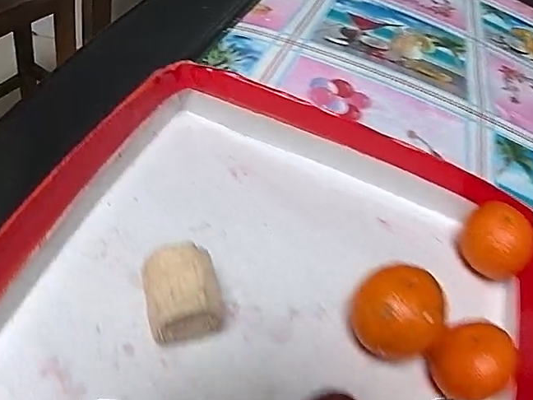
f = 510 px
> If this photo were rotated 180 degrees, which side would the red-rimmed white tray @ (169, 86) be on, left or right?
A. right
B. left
A
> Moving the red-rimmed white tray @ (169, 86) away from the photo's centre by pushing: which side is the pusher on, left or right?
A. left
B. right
B
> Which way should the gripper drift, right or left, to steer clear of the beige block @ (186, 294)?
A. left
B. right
B
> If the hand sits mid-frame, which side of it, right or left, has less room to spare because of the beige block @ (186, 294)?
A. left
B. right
A
